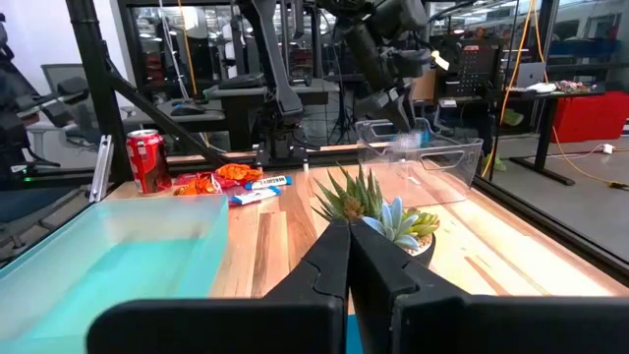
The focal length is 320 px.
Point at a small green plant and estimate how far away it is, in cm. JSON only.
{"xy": [355, 203], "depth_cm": 33.5}
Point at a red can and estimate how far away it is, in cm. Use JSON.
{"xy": [144, 141], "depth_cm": 59.5}
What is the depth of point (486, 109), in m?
2.630
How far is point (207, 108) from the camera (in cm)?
124.0
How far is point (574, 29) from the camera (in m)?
3.623
